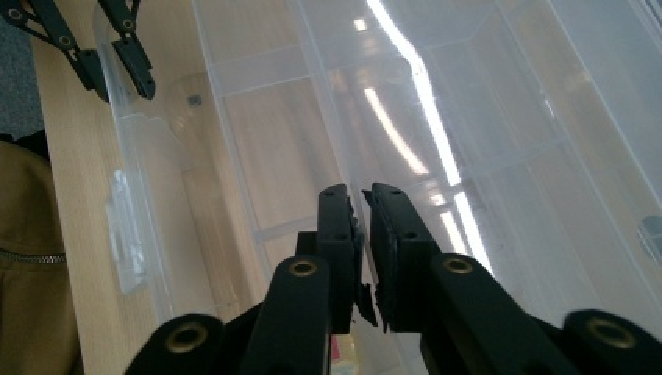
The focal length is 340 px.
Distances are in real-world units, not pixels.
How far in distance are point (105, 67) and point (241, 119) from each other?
0.12 meters

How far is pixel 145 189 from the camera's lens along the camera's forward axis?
206 mm

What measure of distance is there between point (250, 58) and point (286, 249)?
7.60 inches

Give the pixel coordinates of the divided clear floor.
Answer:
(274,157)

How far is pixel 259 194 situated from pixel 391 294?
23.7 cm

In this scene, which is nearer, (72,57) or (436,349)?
(436,349)

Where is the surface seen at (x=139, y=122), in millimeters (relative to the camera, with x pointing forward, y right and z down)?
(208, -118, -40)

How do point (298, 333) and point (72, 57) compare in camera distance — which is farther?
point (72, 57)

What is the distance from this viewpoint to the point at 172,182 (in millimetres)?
286

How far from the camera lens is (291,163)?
1.024 ft

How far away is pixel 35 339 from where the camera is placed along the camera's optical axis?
0.26m

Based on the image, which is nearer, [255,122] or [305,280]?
[305,280]

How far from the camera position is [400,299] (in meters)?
0.08

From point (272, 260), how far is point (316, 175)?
84mm

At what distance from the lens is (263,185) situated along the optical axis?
30.3 cm

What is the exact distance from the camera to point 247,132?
1.038ft

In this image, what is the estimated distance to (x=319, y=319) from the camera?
0.06 metres

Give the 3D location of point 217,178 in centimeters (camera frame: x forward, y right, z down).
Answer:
(30.1, -10.0, -0.8)
